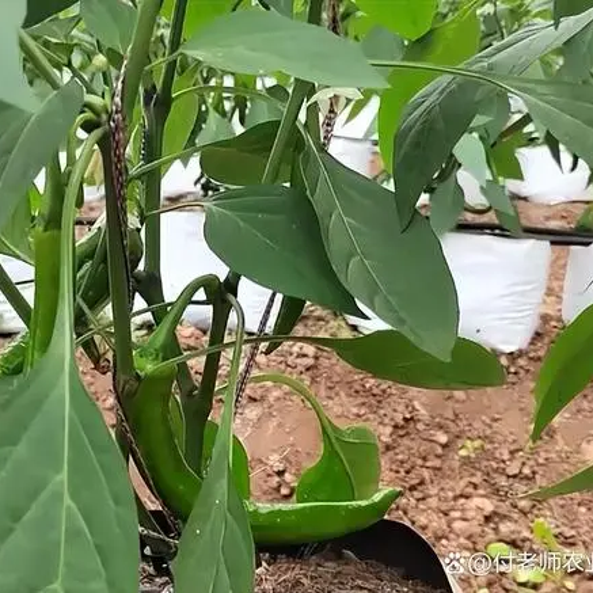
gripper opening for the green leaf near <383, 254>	5.0 cm
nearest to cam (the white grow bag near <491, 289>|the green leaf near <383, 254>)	the green leaf
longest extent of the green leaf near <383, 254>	12.1 cm
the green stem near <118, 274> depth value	72.9 cm
